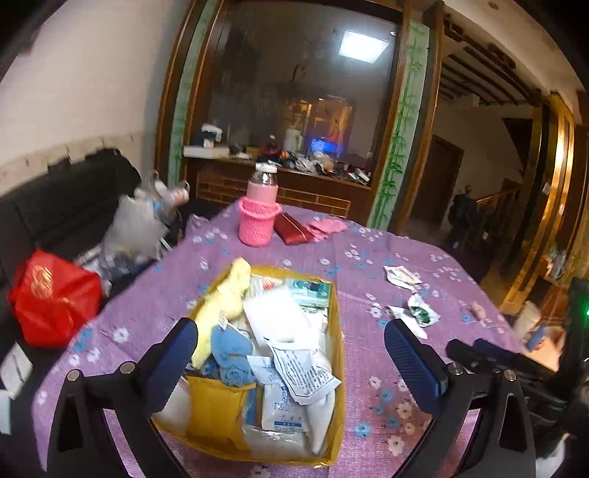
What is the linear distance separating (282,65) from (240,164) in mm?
743

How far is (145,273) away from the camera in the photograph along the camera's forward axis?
345 millimetres

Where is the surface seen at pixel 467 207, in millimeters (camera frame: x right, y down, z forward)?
(2492, -660, 2421)

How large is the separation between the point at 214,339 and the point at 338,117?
1.449m

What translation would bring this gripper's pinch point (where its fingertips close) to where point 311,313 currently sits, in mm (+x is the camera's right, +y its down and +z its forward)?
(30, 50, 183)

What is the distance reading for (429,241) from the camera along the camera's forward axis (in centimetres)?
338.5

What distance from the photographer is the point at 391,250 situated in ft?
2.197

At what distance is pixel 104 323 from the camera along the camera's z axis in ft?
0.735

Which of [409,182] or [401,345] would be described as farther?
[409,182]

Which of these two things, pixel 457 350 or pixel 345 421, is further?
pixel 345 421

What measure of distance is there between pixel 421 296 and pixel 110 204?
4.562 feet

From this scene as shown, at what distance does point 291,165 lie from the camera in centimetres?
124.5

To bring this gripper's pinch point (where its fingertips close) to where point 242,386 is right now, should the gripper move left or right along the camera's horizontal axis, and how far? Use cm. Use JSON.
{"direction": "left", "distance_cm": 4.3}

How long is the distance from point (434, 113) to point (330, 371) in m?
1.519

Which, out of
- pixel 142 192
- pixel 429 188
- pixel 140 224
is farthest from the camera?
pixel 429 188

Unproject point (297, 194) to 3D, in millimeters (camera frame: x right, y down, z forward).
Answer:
(40, -346, 1280)

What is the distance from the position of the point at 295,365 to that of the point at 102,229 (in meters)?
1.154

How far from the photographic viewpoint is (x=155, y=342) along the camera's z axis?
0.240 meters

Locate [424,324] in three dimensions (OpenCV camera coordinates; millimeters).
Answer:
(262, 138, 372)

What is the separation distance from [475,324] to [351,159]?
1.232 metres

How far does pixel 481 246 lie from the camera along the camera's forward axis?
248.0cm

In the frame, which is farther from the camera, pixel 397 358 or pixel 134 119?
pixel 134 119

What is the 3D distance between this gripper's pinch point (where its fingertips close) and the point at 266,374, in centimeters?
10.1

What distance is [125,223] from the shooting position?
28.40 inches

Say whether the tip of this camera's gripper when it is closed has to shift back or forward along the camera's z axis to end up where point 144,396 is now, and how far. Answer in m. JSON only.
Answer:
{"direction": "back", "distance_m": 0.077}

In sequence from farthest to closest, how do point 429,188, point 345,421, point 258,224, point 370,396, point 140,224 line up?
point 429,188
point 140,224
point 258,224
point 370,396
point 345,421

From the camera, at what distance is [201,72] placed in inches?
39.44
